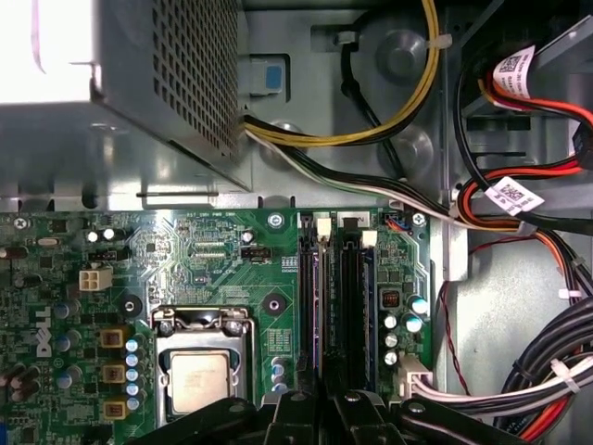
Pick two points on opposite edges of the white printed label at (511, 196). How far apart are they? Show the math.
True size ≈ 1.3 cm
Endpoints: (494, 185), (530, 209)
Size in the image = sqrt((530 - 494)^2 + (209 - 185)^2) = 43 px
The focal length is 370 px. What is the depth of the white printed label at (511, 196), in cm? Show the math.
Distance from the camera = focal length * true size / size in the image = 370 * 1.3 / 43 = 11.2 cm
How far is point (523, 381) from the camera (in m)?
0.14
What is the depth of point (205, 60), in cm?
10.4
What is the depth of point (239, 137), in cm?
16.2
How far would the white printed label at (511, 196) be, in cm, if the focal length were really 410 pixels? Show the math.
Distance from the camera = focal length * true size / size in the image = 410 * 1.3 / 43 = 12.4 cm
